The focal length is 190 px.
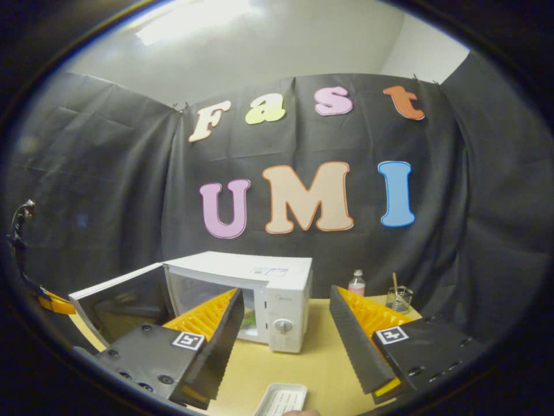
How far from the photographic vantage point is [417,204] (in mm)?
579

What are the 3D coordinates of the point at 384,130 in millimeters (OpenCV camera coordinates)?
(468, -391, 648)

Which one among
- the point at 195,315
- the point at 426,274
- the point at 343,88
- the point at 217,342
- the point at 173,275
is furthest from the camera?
the point at 343,88

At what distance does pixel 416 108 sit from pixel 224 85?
4.314 feet

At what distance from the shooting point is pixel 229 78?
1.066 m

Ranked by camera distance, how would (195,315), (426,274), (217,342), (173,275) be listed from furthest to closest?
(426,274) > (173,275) > (195,315) > (217,342)

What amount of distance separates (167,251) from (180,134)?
2.737ft

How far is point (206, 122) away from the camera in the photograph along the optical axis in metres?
0.962

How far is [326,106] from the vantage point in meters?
0.748

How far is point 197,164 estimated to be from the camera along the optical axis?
0.915 meters

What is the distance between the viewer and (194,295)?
483mm

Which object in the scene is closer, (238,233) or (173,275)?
(173,275)

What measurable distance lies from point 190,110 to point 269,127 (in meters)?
0.733

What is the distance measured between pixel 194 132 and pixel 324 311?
4.081 feet

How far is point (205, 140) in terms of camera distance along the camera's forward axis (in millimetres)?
930

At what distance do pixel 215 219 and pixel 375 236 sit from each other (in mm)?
697

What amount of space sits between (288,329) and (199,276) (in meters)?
0.260

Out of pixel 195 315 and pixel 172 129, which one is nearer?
pixel 195 315

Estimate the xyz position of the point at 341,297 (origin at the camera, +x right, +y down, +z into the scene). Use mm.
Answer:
(48, 76, 117)

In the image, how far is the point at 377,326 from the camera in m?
0.073

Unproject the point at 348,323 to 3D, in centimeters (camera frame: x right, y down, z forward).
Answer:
(4.4, 8.1, 8.6)

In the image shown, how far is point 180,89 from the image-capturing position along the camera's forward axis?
3.631ft
